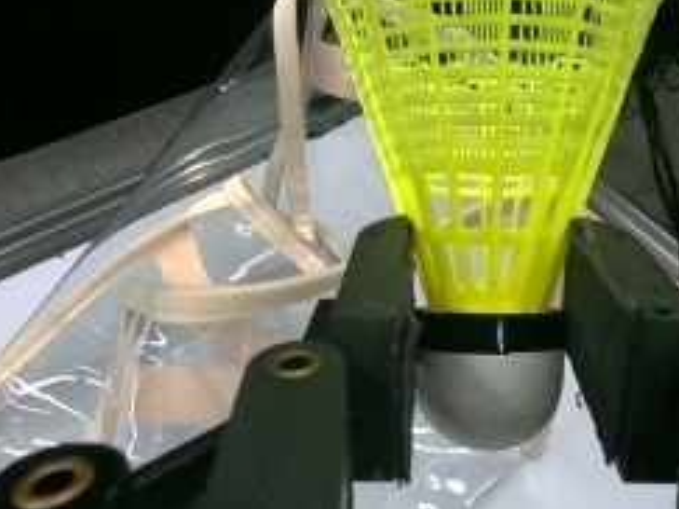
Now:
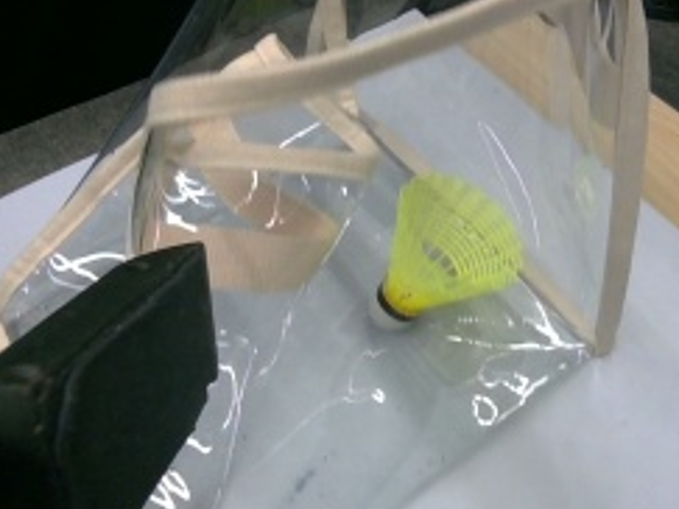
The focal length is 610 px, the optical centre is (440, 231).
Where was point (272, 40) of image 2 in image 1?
[238, 180]
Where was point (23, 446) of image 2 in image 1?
on the gripper
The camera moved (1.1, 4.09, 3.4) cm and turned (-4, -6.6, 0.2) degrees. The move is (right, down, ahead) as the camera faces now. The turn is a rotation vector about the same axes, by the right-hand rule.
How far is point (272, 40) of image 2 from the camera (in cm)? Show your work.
Same point in image 1: (238, 180)
Lens distortion: small
Corrected for the turn = (238, 180) rotated by (4, 6.6, -0.2) degrees = (312, 140)
Disparity in y = 140 - 40 = 100 px
Pixels from centre = 140 - 231 = -91 px
Depth = (focal length * move down - pixels from centre * move ahead) / disparity = (610 * 4.09 - (-91) * 3.4) / 100 = (2494.9 - (-309.4)) / 100 = 2804.3 / 100 = 28.0 cm
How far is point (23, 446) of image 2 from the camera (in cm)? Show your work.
Same point in image 1: it moves with the camera, so can't triangulate
Depth by eye: about 5.4 cm
